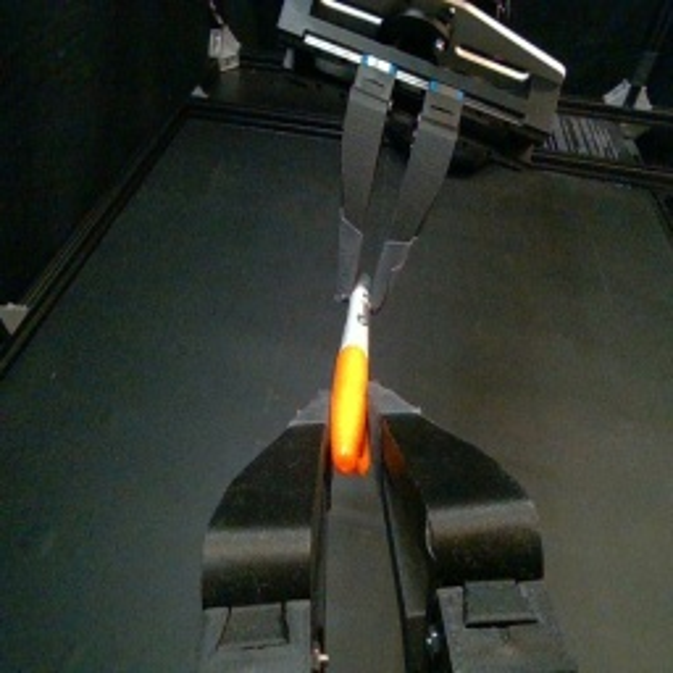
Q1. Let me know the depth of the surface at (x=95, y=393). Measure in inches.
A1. Roughly 15.1 in.

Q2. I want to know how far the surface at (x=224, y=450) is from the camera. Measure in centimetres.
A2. Roughly 35.8 cm.

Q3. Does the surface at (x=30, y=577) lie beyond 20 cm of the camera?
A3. Yes.

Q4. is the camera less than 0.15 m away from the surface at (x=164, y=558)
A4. No.

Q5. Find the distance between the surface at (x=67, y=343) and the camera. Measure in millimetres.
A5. Roughly 414 mm.

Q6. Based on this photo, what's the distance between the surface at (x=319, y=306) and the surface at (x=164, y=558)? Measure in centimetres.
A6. Roughly 23.5 cm.

